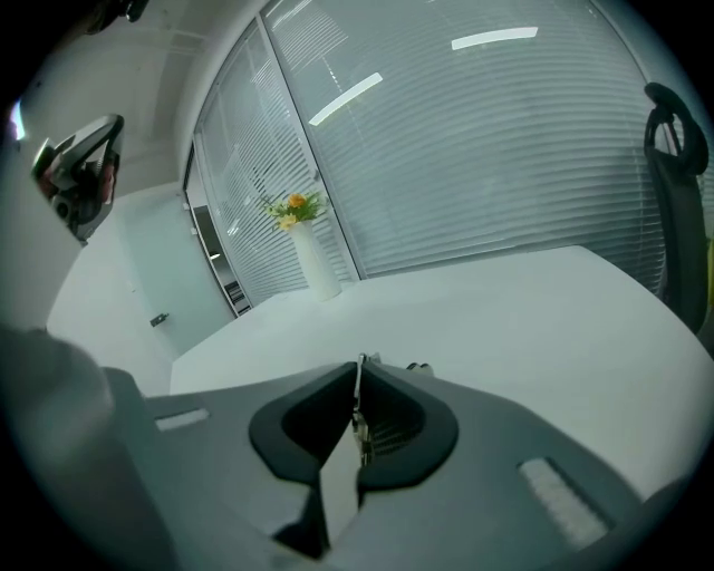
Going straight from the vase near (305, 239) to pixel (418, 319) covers 37 cm.
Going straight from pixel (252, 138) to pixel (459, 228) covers 92 cm.
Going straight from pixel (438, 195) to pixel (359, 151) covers 26 cm.
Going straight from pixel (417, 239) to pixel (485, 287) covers 23 cm.
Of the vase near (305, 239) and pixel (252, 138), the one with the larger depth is pixel (252, 138).
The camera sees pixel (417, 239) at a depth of 45 cm.
